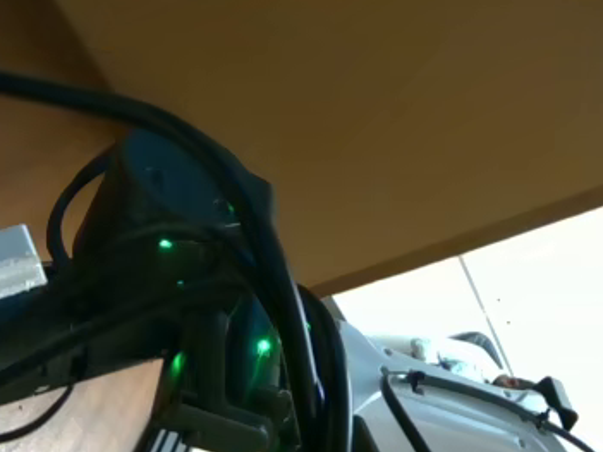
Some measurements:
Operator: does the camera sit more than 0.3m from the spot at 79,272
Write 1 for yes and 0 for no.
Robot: 0
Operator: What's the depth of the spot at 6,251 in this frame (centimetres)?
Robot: Close to 15.7cm.
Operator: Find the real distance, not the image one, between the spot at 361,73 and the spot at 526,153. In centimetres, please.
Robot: 26.7cm
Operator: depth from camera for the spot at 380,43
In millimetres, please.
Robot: Close to 777mm.
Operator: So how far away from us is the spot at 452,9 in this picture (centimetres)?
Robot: Looks like 73.9cm.
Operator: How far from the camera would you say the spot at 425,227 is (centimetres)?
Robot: It's 88.4cm away.
